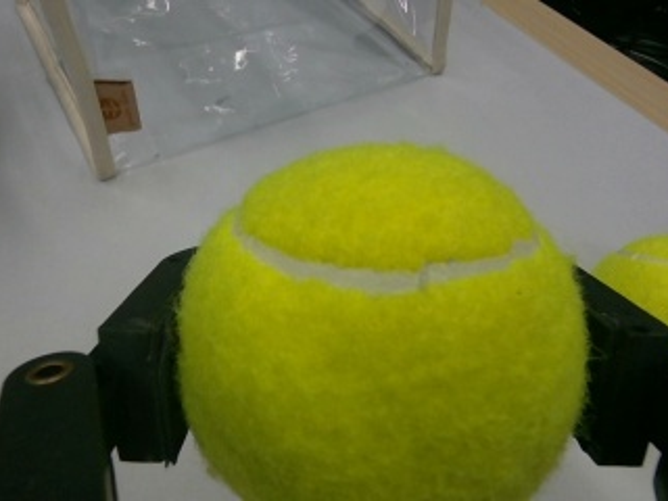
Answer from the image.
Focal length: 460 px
Let's figure out how wide the small tan label seen at 115,105 is. In cm, please.
1.7
Work out how far the small tan label seen at 115,105 is from the yellow tennis ball seen at 383,335. In cm, please.
22.1
how long is the small tan label seen at 115,105 actually, not in the image
In cm, please.
2.6
Camera-wise, the yellow tennis ball seen at 383,335 or the small tan label seen at 115,105, which is closer?
yellow tennis ball
